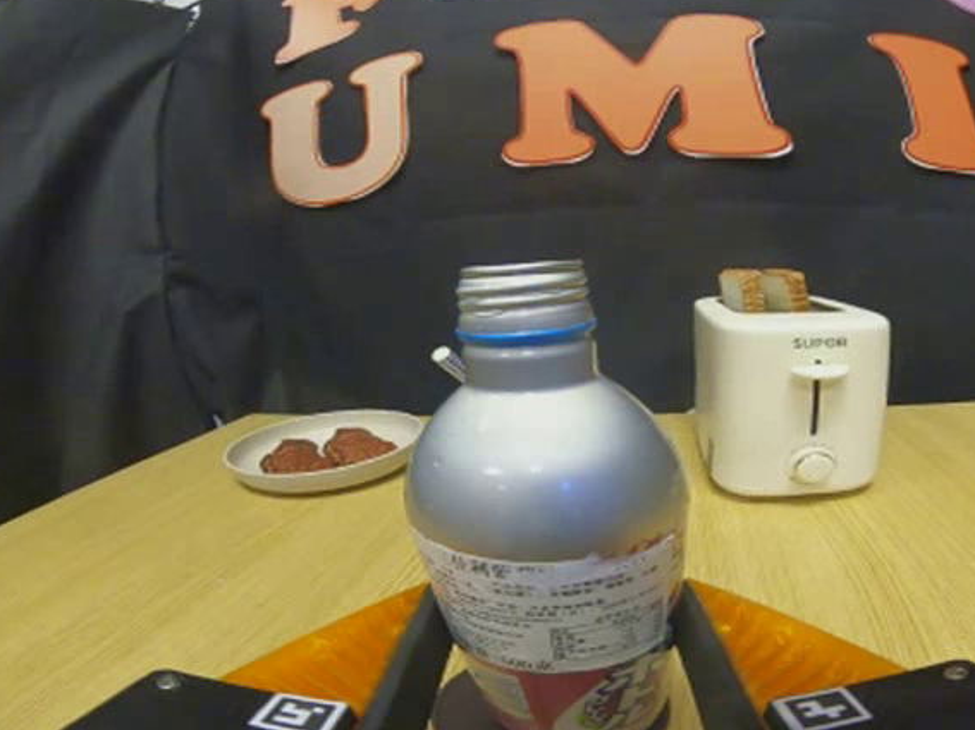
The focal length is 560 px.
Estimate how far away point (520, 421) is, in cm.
10.4
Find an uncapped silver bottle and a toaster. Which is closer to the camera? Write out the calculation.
Uncapped silver bottle: pixel (547, 493), depth ≈ 9.9 cm
Toaster: pixel (791, 395), depth ≈ 36.2 cm
Compare the depths: 9.9 < 36.2
Closer to the camera: uncapped silver bottle
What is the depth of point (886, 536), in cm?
30.5
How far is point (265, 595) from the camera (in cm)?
31.6
